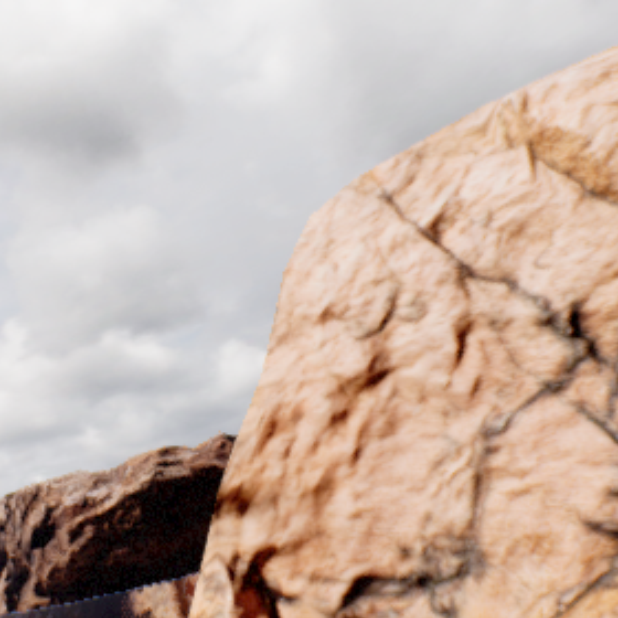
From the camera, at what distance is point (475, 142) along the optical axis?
41174 millimetres

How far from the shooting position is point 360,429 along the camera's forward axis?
37.2m

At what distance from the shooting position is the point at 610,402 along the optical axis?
31127 mm

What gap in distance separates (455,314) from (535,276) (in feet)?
13.5

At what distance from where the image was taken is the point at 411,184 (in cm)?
4322

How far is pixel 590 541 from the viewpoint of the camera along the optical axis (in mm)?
28481

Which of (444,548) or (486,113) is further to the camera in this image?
(486,113)

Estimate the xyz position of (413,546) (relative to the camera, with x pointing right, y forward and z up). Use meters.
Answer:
(4.32, 33.37, -10.74)

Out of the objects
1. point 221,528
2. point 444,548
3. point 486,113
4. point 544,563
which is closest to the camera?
point 544,563

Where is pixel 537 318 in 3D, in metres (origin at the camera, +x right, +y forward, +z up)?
(9.67, 34.33, -0.49)

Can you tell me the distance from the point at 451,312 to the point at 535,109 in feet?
33.5

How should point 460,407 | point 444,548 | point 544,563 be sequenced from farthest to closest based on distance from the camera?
point 460,407
point 444,548
point 544,563

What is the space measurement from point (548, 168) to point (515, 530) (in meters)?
16.4

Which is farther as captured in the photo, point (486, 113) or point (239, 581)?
point (486, 113)

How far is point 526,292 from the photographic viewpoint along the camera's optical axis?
3512 centimetres

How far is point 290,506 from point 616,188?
68.1 feet

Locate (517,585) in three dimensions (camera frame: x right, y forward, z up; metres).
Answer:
(7.72, 29.79, -10.88)

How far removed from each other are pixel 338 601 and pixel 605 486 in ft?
42.0

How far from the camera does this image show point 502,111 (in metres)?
39.0

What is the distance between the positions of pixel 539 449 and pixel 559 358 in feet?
13.7

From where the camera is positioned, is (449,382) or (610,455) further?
(449,382)

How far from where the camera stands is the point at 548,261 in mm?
34579

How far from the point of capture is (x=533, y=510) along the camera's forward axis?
99.5ft
